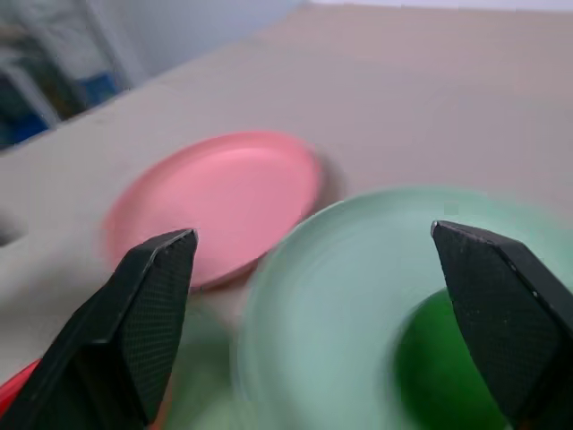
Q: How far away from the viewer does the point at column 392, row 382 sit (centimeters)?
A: 16.9 cm
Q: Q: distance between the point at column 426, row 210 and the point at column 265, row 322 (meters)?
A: 0.133 m
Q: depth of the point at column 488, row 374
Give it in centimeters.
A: 7.6 cm
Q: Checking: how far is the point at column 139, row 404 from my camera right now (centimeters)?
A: 6.5 cm
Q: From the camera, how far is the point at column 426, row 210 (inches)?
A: 9.5 in
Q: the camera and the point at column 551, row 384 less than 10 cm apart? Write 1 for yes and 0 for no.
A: 1
